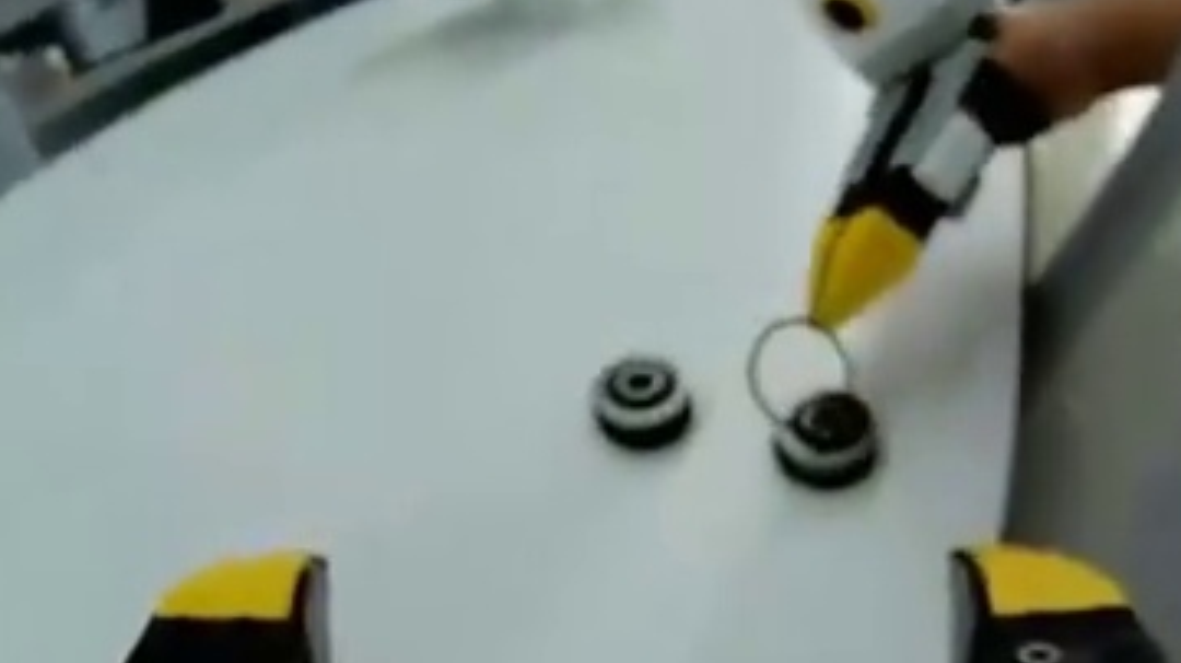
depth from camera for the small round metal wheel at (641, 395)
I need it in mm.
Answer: I'd say 283 mm.
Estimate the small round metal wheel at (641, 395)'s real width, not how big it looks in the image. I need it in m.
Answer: I'd estimate 0.040 m.
